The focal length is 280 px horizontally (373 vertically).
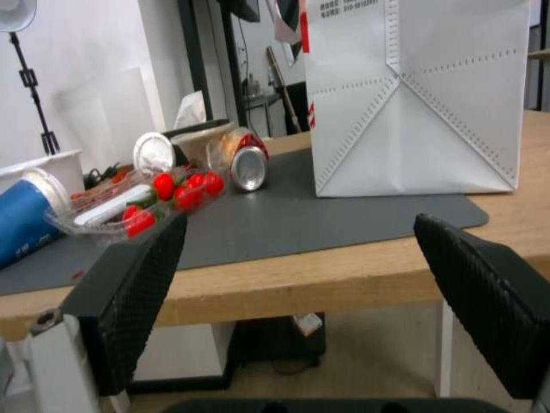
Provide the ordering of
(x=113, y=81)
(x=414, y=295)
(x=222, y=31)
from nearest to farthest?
(x=414, y=295)
(x=113, y=81)
(x=222, y=31)

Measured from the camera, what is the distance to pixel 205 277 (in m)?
0.230

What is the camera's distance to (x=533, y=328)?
0.223ft

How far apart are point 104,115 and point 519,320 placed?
102.2 cm

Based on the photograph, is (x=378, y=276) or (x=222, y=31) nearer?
(x=378, y=276)

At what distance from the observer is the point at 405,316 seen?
1.225m

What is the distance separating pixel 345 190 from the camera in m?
0.302

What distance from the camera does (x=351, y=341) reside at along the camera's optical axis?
1165 mm

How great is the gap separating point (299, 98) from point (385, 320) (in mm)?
1824

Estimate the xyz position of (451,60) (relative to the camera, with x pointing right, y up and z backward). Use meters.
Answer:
(0.151, 0.095, -0.236)

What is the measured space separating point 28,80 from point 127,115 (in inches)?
9.73

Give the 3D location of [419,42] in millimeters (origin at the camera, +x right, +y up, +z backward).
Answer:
(127, 110, -244)

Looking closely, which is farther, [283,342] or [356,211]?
[283,342]

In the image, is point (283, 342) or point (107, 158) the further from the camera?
point (283, 342)

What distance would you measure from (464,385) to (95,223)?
111.0cm

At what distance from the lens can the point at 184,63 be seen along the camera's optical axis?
96.2 centimetres

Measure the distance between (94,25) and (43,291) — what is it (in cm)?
74.1

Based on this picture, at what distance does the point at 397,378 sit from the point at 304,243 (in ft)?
3.187

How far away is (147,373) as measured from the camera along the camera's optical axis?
3.716 ft

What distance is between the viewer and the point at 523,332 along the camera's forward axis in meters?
0.070

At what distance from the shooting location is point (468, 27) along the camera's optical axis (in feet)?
0.740

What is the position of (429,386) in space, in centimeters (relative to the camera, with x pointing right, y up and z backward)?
(52.8, -46.1, -94.7)

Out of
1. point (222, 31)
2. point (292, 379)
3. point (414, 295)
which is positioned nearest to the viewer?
point (414, 295)
